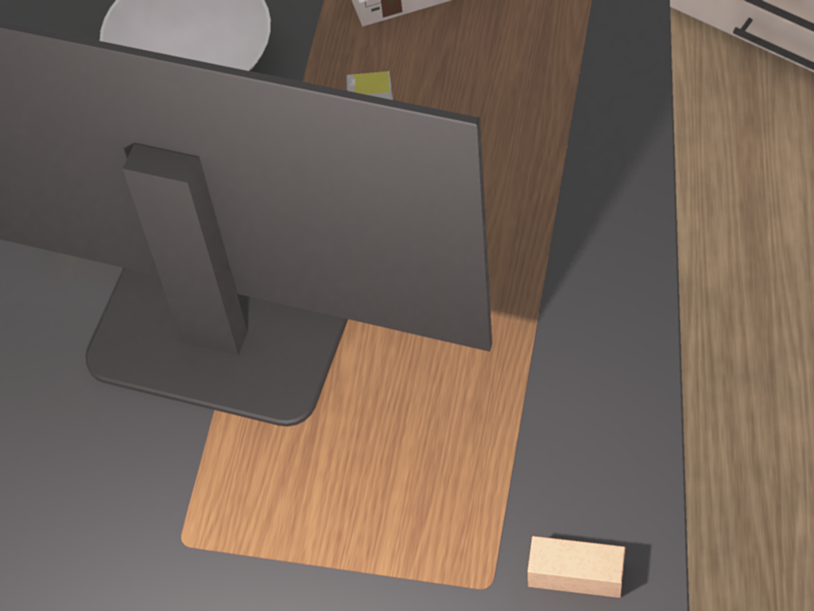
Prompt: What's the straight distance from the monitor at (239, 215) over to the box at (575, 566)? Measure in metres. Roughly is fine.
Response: ~0.4 m

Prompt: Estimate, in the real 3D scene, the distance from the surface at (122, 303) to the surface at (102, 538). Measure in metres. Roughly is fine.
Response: ~0.2 m

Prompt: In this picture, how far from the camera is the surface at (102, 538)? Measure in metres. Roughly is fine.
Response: ~1.6 m

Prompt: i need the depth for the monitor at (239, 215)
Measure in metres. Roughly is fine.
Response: ~1.5 m

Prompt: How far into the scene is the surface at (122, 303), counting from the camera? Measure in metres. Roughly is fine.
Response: ~1.7 m

